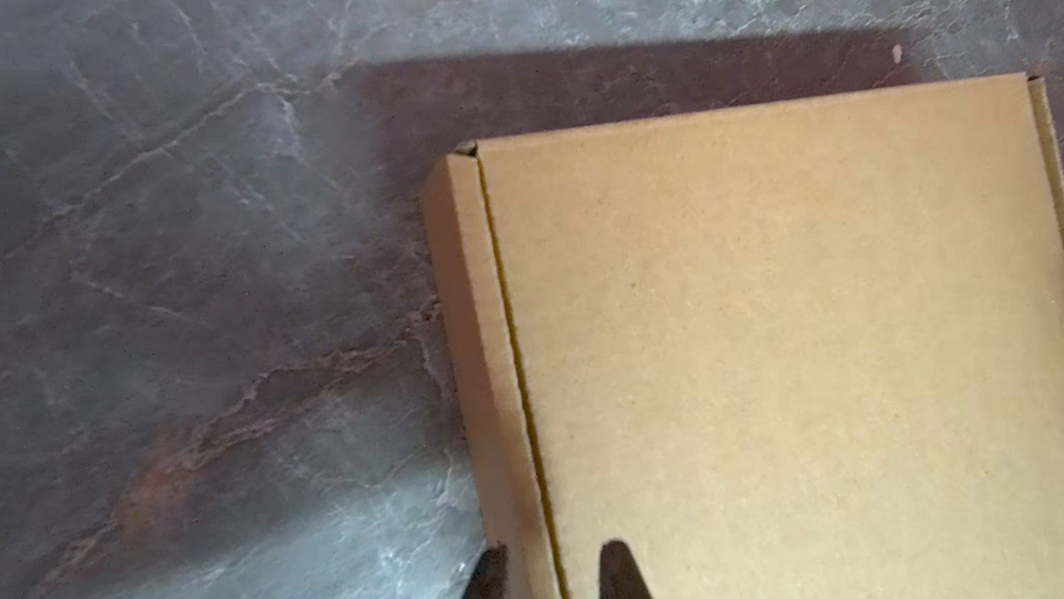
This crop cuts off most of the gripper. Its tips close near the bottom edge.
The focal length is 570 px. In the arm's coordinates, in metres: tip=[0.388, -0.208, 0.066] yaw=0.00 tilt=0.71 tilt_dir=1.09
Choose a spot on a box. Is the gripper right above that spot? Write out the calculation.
Box: pixel (767, 311)
Spot straight below the gripper: (487, 519)
Gap right in the picture ~ 0.062 m
Gap up in the picture ~ 0.043 m
Picture right, in the arm's axes = (cos(yaw), sin(yaw)) = (cos(0.00), sin(0.00)) = (1.000, 0.000)
Picture up, in the arm's axes = (-sin(yaw), cos(yaw)) = (0.000, 1.000)
Move = gap right * picture right + gap up * picture up = 0.062 * (1.000, 0.000) + 0.043 * (0.000, 1.000) = (0.062, 0.043) m
Goal = tip + move = (0.388, -0.208) + (0.062, 0.043) = (0.450, -0.165) m
Distance to move = sqrt(0.062**2 + 0.043**2) = 0.075 m
Lined up (within 0.02 m)? 0.075 >= 0.02, so no
